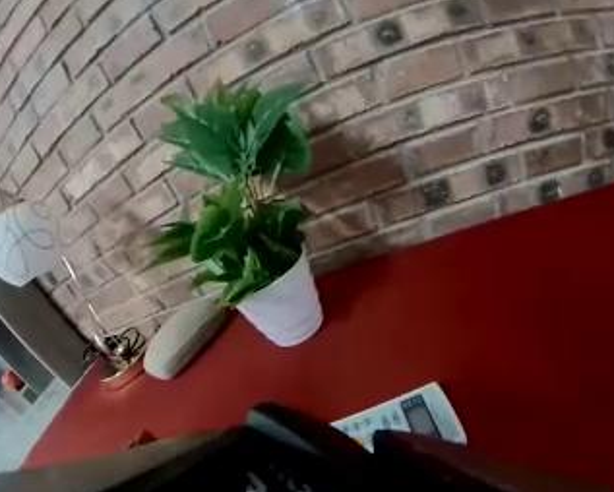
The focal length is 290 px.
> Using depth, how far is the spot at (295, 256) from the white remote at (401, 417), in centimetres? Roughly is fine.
19 cm
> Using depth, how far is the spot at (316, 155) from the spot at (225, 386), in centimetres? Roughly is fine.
35 cm
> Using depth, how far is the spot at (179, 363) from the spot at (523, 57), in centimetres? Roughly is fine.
68 cm
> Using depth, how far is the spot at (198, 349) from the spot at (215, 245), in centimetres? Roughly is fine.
23 cm
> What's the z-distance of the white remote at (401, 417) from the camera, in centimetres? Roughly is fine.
19 cm
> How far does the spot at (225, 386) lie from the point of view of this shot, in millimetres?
333 mm
